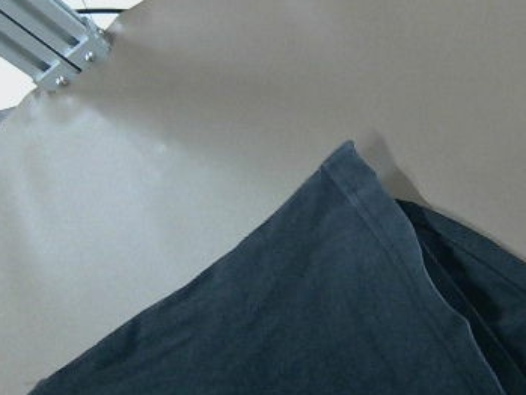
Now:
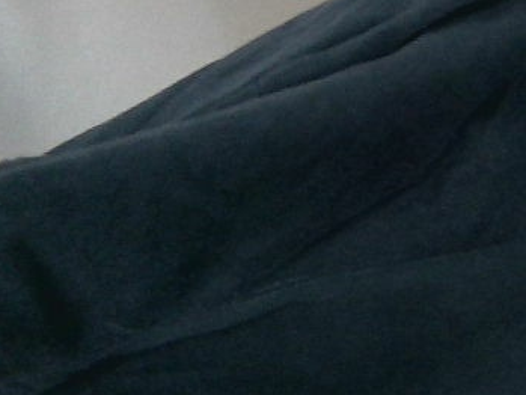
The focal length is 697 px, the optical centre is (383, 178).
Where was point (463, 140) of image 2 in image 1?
[277, 278]
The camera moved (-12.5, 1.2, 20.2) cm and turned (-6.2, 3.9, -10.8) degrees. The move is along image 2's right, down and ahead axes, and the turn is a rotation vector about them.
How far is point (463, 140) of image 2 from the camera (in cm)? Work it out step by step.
Match in image 1: (277, 278)
Lens distortion: small
Without the rotation = (277, 278) rotated by (6.2, -3.9, 10.8) degrees = (219, 177)
Parallax in x = 219 - 463 = -244 px
Pixels from centre = 219 - 383 = -164 px
Depth = (focal length · move right - pixels from centre · move ahead) / parallax = (697 · (-12.5) - (-164) · 20.2) / (-244) = (-8712.5 - (-3312.8)) / (-244) = -5399.7 / (-244) = 22.1 cm
